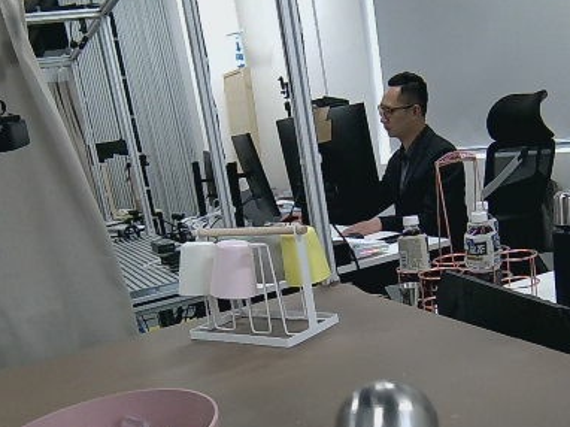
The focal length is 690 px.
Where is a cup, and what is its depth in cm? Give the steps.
Position in the image: (233, 269)
Edge pixels: (234, 241), (234, 297)
Size in the image = 297 - 241 = 56 px
Actual size ≈ 9.0 cm
Depth = focal length × actual size / size in the image = 690 × 9.0 / 56 = 110.9 cm
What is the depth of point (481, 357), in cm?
88.7
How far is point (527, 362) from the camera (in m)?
0.84
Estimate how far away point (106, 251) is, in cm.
179.0
